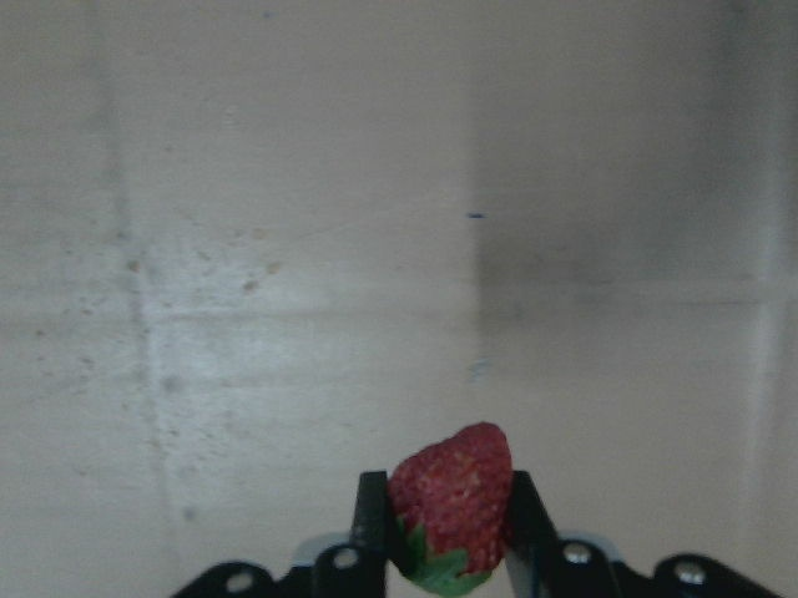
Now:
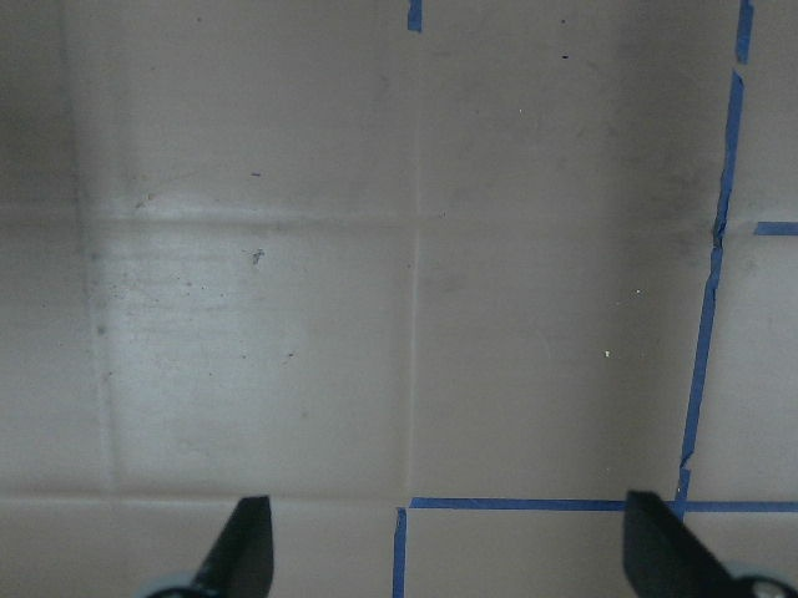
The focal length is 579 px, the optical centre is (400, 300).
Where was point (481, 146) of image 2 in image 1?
out of view
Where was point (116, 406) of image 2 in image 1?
out of view
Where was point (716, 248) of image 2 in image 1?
out of view
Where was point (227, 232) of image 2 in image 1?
[420, 324]
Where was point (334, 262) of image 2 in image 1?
[624, 369]
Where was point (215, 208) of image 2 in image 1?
[396, 281]
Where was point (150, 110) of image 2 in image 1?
[269, 96]
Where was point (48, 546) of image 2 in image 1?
out of view
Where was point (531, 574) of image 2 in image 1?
out of view
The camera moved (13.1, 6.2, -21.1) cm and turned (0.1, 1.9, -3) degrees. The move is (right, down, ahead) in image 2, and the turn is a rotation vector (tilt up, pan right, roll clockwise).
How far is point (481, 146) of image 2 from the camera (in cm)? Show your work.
Same point in image 1: out of view, so can't triangulate
Estimated depth ≈ 42.5 cm
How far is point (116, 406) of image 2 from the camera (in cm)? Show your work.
Same point in image 1: out of view, so can't triangulate
Estimated depth ≈ 46.9 cm
